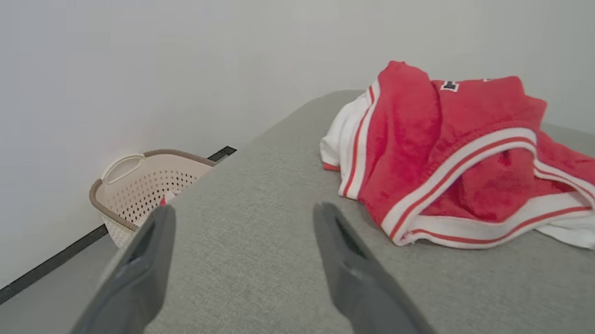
Which is the more faraway one, pixel (33, 155) or pixel (244, 42)?
Answer: pixel (244, 42)
Who's farther from the camera here, pixel (531, 138) or pixel (113, 153)?
Answer: pixel (113, 153)
For the log: distance between pixel (531, 138) and pixel (480, 132)? Roughly is fine.
Answer: 4 cm
I'd like the distance from the camera to pixel (214, 11). Roughly is fine.
Answer: 83 cm
Say the depth of pixel (10, 301). Roughly is fine.
Answer: 59 cm
How far is pixel (480, 132) from me, looking through this camera? Roughly is fine.
Answer: 28 cm
What is the true 3D distance from pixel (113, 153) to pixel (10, 301)? Roughly is fine.
Answer: 35 cm
Let me check the distance from pixel (214, 11) to pixel (244, 42). Roughly is fine.
Answer: 11 cm
